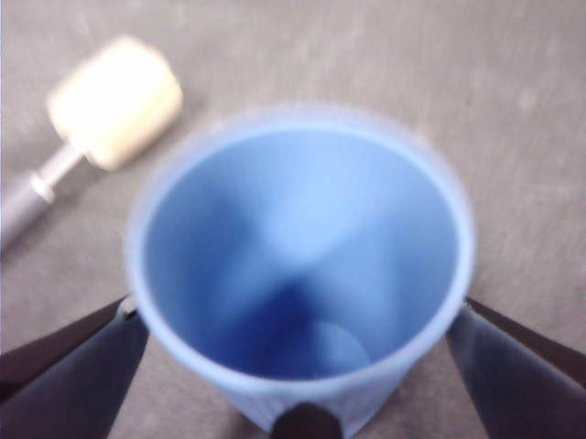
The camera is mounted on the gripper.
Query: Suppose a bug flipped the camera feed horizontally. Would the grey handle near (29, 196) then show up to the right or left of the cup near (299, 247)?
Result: right
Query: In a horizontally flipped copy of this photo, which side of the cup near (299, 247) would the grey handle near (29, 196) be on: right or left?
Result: right
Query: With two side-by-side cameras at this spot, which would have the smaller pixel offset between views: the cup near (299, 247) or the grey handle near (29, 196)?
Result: the grey handle
